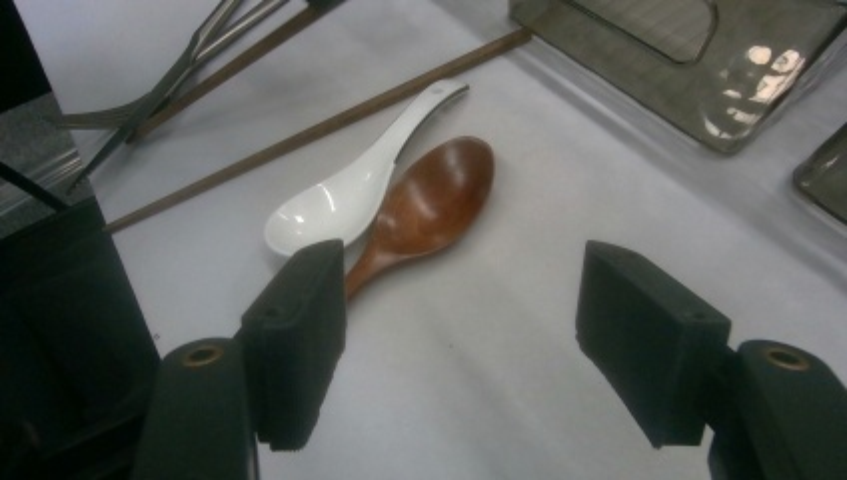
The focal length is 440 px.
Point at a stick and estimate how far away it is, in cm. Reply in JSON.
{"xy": [518, 37], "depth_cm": 25.1}
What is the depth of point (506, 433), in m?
0.157
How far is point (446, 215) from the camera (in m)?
0.184
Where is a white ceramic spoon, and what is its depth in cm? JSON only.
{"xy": [330, 213], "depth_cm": 19.7}
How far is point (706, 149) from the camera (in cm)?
20.2
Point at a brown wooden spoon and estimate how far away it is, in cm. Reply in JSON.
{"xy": [434, 203], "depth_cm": 18.5}
